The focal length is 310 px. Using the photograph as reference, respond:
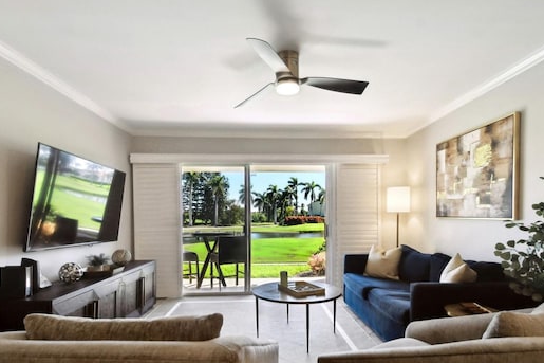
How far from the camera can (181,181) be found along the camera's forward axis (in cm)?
468

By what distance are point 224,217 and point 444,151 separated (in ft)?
10.1

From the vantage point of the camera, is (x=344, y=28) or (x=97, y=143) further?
(x=97, y=143)

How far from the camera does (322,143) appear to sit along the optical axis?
4839 millimetres

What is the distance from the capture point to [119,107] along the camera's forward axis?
364cm

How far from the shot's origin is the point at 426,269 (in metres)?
3.40

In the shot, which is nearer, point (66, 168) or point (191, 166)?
point (66, 168)

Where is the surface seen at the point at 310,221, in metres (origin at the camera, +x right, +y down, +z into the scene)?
(0.61, 0.66, 5.05)

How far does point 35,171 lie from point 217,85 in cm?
167

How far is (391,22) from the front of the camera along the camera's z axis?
209 cm

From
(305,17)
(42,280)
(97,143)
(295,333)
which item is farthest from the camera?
(97,143)

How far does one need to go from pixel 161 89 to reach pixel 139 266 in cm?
202

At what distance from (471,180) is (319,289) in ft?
6.30

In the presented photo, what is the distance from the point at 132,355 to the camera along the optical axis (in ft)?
3.15

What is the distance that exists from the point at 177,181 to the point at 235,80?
2213 millimetres

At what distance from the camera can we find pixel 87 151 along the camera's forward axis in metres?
3.40

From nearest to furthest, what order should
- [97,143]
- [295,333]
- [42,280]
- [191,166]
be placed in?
[42,280] < [295,333] < [97,143] < [191,166]

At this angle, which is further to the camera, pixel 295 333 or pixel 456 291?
pixel 295 333

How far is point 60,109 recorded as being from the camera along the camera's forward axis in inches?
117

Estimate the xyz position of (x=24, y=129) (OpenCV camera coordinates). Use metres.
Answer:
(-2.01, -0.42, 2.50)

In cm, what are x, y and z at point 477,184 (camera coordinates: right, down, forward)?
(203, 4, 316)

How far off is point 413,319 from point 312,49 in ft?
7.18

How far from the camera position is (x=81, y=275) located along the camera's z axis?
8.94 ft
